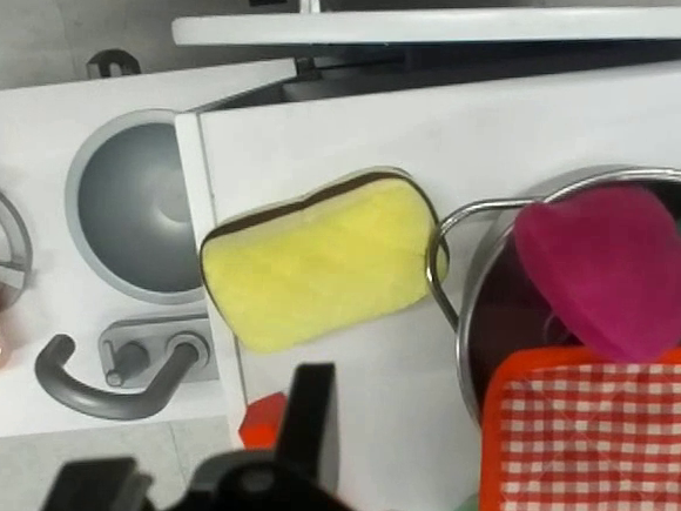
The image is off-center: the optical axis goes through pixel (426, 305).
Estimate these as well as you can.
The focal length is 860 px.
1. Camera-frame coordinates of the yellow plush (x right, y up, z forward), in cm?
(-3.6, 1.4, 29.2)
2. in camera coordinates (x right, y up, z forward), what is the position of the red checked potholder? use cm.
(7.3, -6.1, 29.5)
